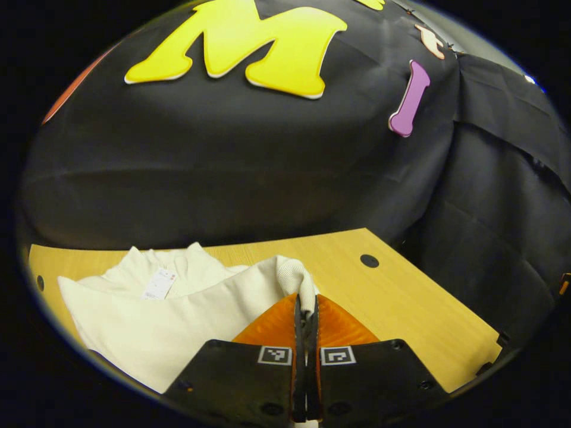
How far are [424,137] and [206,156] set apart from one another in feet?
2.001

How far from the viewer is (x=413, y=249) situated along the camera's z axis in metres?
0.683

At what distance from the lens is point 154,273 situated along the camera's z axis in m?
0.245

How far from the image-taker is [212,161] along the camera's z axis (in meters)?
0.280

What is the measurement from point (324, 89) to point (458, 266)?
2.708 ft

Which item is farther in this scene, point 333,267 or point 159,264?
point 333,267

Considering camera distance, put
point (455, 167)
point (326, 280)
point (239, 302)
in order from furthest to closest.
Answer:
point (455, 167) > point (326, 280) > point (239, 302)

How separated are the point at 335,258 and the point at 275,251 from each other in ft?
0.450

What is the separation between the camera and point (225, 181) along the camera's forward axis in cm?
31.2

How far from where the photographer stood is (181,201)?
11.57 inches

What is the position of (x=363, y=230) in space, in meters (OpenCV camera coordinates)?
(0.245, 0.061, 0.565)

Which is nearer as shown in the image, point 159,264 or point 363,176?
point 159,264

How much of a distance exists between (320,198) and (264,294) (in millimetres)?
312

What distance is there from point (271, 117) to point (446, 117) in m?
0.649

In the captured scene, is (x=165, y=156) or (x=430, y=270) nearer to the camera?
(x=165, y=156)

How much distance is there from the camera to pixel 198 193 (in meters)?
0.301

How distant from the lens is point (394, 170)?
0.486 metres

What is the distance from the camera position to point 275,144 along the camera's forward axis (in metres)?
0.307

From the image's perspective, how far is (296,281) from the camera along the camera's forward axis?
150 millimetres

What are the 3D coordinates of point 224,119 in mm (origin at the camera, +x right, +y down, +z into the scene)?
(-97, -162, 247)

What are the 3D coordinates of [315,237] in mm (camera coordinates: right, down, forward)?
(76, 68, 477)

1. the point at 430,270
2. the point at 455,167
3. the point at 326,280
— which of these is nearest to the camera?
the point at 326,280

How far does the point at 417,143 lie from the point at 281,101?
1.482ft
